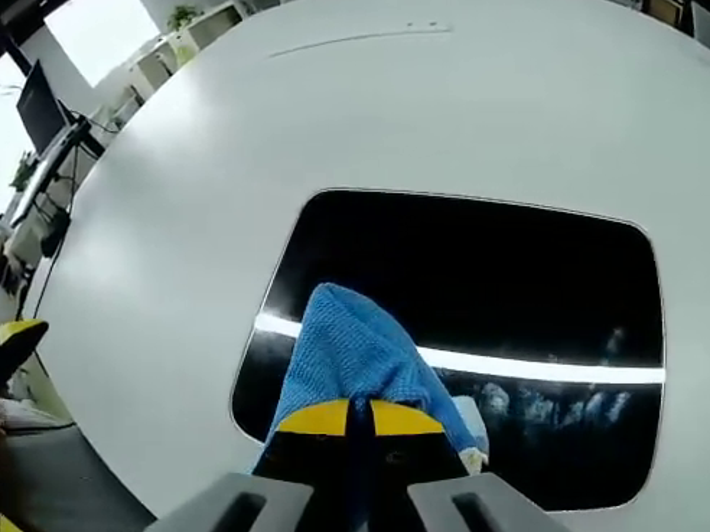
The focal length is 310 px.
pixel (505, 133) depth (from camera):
19.1 cm
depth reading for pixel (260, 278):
18.4 cm
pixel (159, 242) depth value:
23.7 cm
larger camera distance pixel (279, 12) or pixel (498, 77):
pixel (279, 12)
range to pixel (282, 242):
19.3 cm
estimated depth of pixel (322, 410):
9.4 cm
